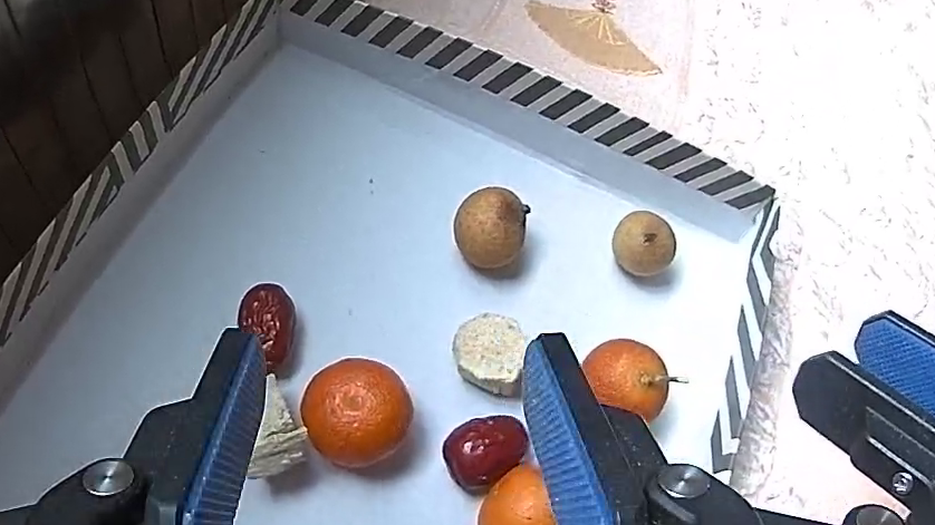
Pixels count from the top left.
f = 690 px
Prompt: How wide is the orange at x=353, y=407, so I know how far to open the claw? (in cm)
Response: 3.2 cm

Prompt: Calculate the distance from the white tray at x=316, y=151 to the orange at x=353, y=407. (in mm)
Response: 112 mm

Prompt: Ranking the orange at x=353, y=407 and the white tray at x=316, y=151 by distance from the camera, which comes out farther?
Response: the white tray

